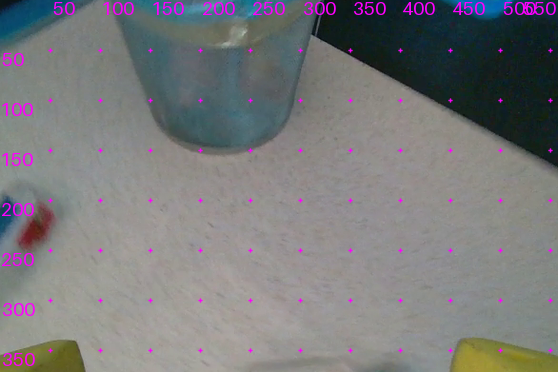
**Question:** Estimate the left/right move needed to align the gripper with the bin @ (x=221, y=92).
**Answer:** left by 46mm

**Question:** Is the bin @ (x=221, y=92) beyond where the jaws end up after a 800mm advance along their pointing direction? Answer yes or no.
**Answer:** no

